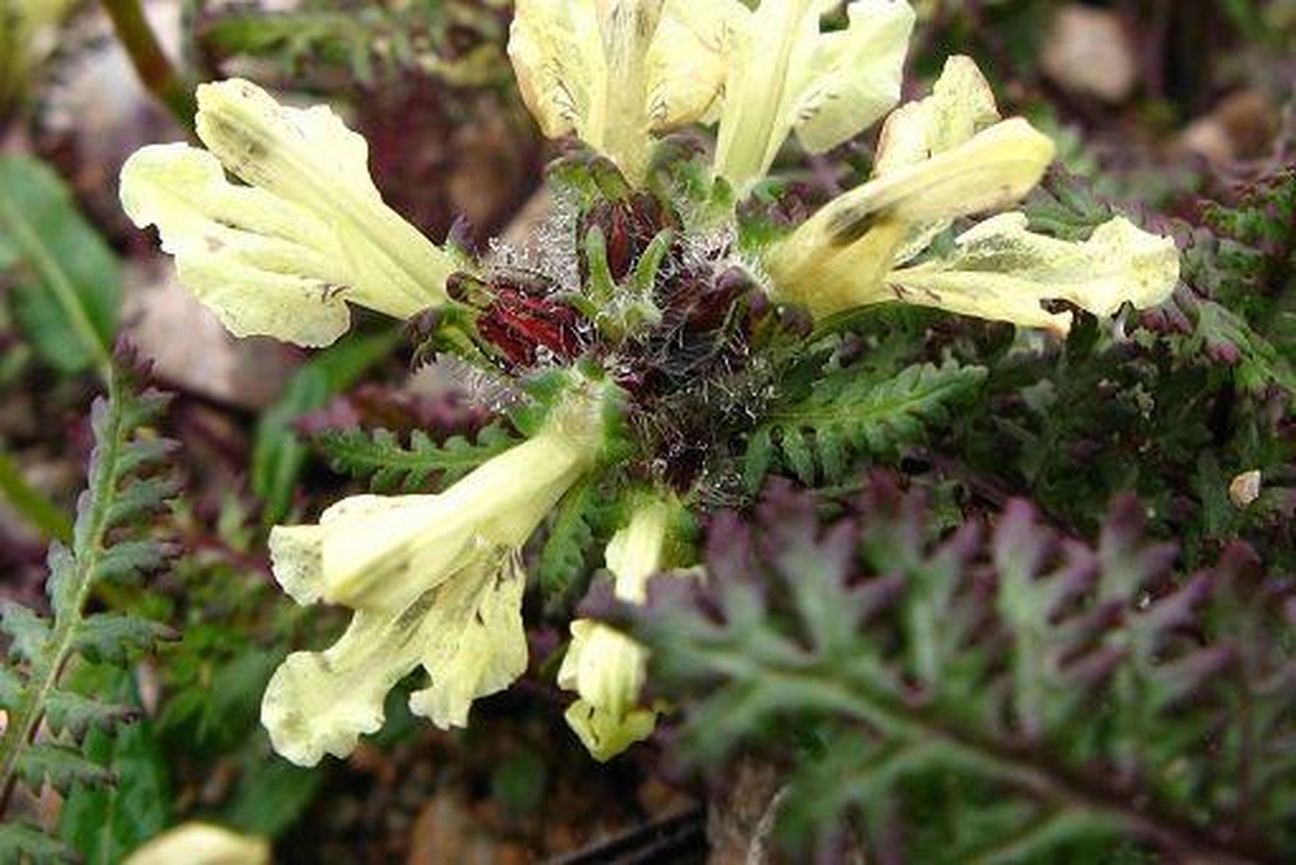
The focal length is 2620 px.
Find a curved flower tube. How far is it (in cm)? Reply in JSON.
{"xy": [985, 257], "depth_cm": 15.7}
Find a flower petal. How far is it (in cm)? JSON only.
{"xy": [1043, 272], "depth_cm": 15.6}
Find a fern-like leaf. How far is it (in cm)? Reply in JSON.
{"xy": [855, 419], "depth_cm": 15.5}
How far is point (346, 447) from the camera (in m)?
0.164
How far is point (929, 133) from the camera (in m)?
0.157
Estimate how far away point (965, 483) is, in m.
0.165
